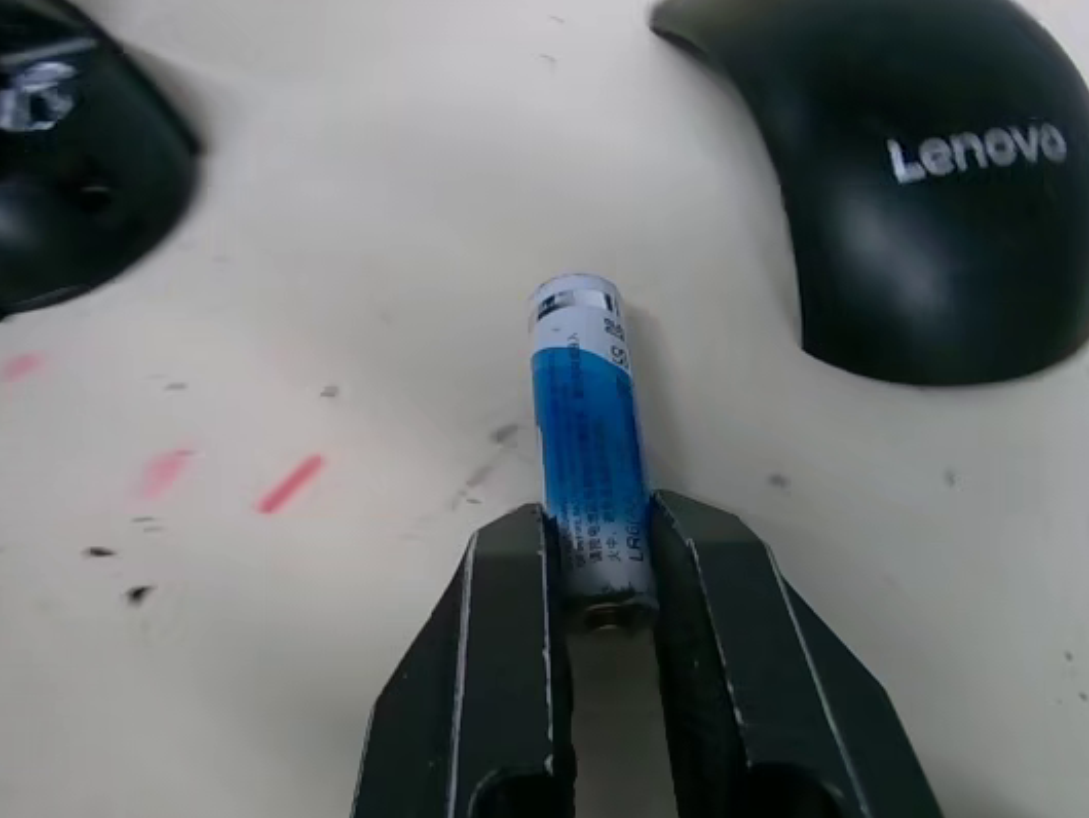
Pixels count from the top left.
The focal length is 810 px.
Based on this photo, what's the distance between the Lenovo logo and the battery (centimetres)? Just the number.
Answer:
7.2
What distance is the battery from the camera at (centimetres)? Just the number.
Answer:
10.2
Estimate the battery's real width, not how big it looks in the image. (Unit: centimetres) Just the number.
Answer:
1.3
